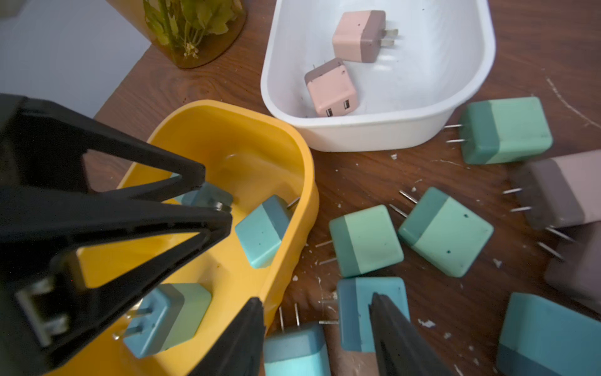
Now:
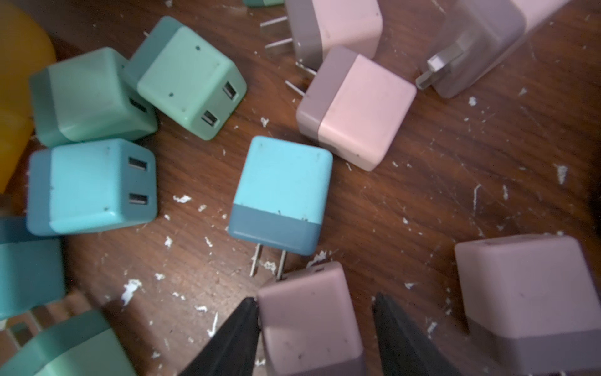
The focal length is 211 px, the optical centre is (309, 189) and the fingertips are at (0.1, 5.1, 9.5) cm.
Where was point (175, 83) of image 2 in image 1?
[450, 243]
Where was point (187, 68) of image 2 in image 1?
[459, 232]
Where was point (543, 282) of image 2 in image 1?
out of view
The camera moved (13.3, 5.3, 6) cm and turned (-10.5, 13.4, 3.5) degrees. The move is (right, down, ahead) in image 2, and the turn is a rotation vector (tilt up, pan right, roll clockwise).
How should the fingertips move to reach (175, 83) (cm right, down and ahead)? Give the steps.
In image 1: (450, 243)
Lens distortion: small
Without the rotation = (450, 243) rotated by (10.5, -13.4, -3.5) degrees = (386, 193)
Disparity in x = 386 − 175 = 211 px
Pixels from centre = 386 − 309 = 77 px
Depth = (focal length × move right − pixels from centre × move ahead) / disparity = (211 × 13.3 − 77 × 6) / 211 = (2806.3 − 462) / 211 = 2344.3 / 211 = 11.1 cm
Right of the camera ≈ -7.1 cm
Down from the camera ≈ -5.2 cm
From the fingertips = (right, down, depth) − fingertips = (-7.1, -5.2, 11.1) − (0.1, 5.1, 9.5) = (-7.2, -10.3, 1.6) cm
Is that point where the fingertips would close? no
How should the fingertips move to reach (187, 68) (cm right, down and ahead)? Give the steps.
In image 1: (459, 232)
Lens distortion: small
Without the rotation = (459, 232) rotated by (10.5, -13.4, -3.5) degrees = (394, 183)
Disparity in x = 394 − 187 = 207 px
Pixels from centre = 394 − 309 = 85 px
Depth = (focal length × move right − pixels from centre × move ahead) / disparity = (211 × 13.3 − 85 × 6) / 207 = (2806.3 − 510) / 207 = 2296.3 / 207 = 11.1 cm
Right of the camera ≈ -6.4 cm
Down from the camera ≈ -5.9 cm
From the fingertips = (right, down, depth) − fingertips = (-6.4, -5.9, 11.1) − (0.1, 5.1, 9.5) = (-6.5, -11.0, 1.6) cm
Is that point where the fingertips would close? no
